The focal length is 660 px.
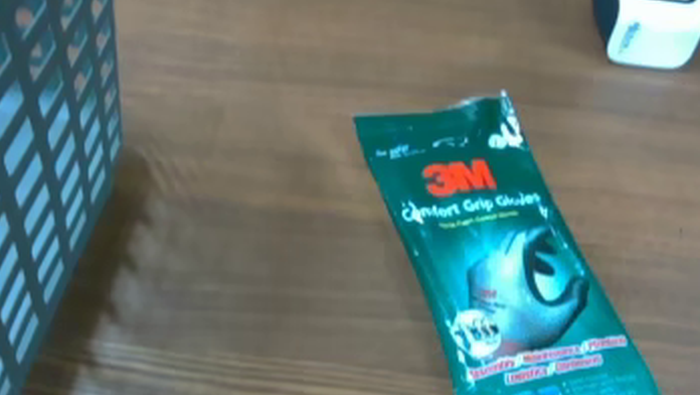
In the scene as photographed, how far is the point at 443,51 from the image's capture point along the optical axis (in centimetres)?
61.8

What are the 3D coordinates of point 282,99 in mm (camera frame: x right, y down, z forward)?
(-56, -82, 554)

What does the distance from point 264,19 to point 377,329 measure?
13.03 inches

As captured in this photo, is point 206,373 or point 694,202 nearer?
point 206,373

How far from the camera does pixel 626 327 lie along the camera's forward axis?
0.451 meters

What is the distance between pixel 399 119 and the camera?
0.534 meters

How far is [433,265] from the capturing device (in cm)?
44.4

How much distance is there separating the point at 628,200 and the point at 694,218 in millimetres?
56

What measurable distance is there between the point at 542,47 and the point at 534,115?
0.102 meters

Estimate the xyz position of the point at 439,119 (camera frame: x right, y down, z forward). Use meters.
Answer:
(0.074, -0.064, 0.537)

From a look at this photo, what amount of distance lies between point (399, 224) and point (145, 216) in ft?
0.586

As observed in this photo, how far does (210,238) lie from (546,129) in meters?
0.304

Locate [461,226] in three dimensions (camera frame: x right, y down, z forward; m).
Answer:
(0.081, 0.021, 0.469)

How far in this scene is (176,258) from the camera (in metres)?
0.445

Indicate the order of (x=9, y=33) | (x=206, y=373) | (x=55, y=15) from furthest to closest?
(x=206, y=373) > (x=55, y=15) > (x=9, y=33)

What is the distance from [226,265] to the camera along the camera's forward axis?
446mm

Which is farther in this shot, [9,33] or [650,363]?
[650,363]

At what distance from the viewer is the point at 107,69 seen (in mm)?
386

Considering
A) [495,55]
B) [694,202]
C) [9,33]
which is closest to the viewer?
[9,33]

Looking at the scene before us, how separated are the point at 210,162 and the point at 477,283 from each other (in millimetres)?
219

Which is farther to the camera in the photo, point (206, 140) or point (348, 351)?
point (206, 140)

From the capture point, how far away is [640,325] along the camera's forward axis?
17.83 inches

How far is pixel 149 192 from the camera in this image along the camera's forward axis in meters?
0.477
